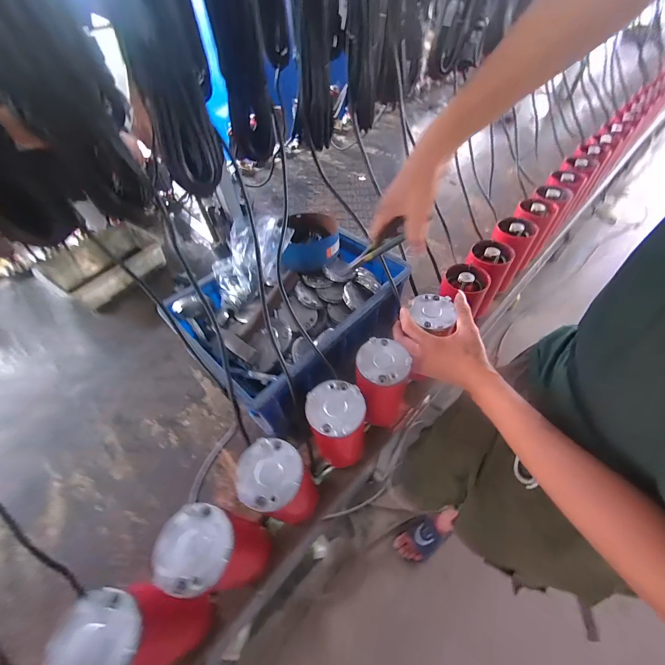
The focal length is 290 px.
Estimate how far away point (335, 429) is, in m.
0.40
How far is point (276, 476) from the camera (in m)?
0.36
